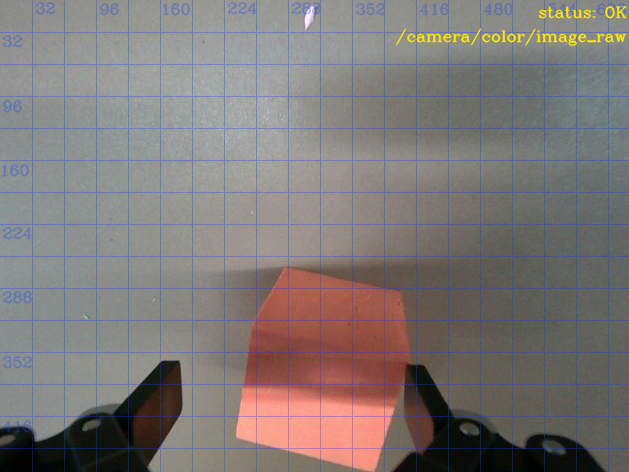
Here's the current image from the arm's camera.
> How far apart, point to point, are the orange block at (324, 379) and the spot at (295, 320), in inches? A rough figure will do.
It's about 1 inch.
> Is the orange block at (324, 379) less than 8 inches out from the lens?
Yes.
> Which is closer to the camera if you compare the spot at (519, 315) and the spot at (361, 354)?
The spot at (361, 354), I think.
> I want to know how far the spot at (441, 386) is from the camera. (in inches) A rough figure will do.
Estimated at 8 inches.
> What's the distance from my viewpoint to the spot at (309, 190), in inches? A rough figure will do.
7 inches, roughly.
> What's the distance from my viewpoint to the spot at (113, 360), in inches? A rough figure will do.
Around 9 inches.
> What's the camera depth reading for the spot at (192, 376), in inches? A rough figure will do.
About 9 inches from the camera.
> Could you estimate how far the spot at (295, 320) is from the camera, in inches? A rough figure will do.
The spot at (295, 320) sits about 6 inches away.
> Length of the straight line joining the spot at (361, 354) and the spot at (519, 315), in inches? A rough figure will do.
About 4 inches.
